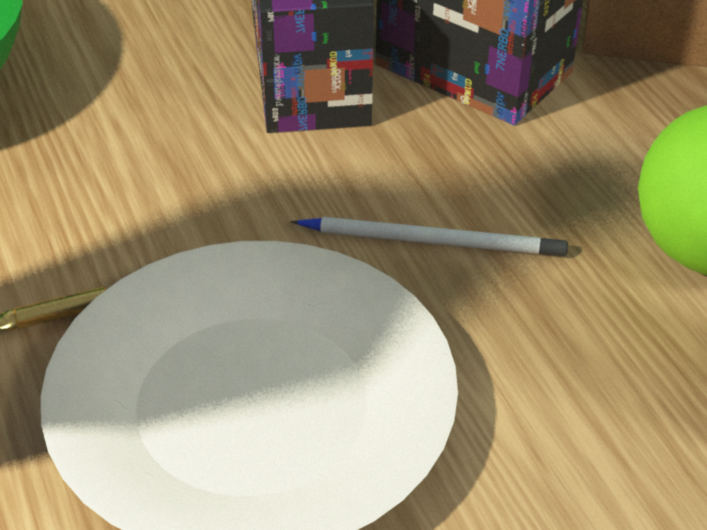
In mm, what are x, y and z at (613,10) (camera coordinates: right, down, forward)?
(147, -144, 733)

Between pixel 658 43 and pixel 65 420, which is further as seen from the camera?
pixel 658 43

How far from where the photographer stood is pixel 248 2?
31.29 inches

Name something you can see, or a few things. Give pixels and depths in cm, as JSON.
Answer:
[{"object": "box", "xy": [314, 62], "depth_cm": 67.2}]

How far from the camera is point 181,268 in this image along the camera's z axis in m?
0.602

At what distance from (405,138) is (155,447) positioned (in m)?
0.241

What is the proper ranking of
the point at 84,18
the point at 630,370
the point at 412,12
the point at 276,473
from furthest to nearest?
the point at 84,18 > the point at 412,12 > the point at 630,370 > the point at 276,473

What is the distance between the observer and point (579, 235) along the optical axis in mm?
643

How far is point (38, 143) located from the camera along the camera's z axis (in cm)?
69.4

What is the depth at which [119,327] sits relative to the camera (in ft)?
1.899

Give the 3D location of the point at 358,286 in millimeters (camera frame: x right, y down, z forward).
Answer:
(2, 10, 596)

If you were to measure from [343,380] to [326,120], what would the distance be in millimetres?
184

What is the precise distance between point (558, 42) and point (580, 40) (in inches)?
2.59

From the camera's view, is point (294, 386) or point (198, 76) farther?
point (198, 76)

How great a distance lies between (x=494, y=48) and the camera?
683 millimetres

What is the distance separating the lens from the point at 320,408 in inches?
21.93

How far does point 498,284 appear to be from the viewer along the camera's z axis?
0.618 metres

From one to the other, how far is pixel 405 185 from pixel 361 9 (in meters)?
0.092
